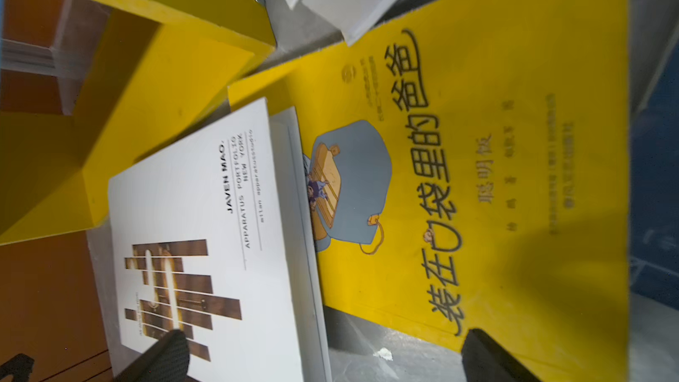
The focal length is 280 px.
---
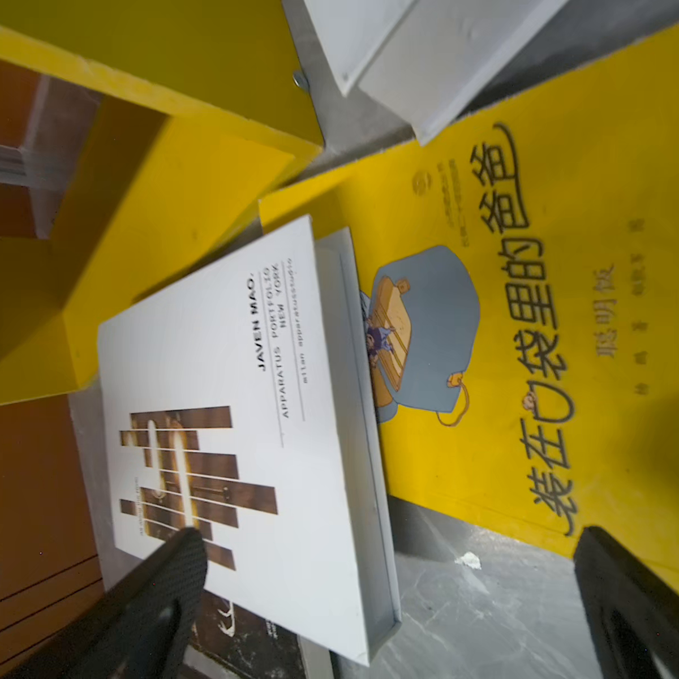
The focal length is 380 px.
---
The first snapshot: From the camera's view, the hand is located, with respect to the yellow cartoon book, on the left.
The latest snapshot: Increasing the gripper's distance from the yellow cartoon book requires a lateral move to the left.
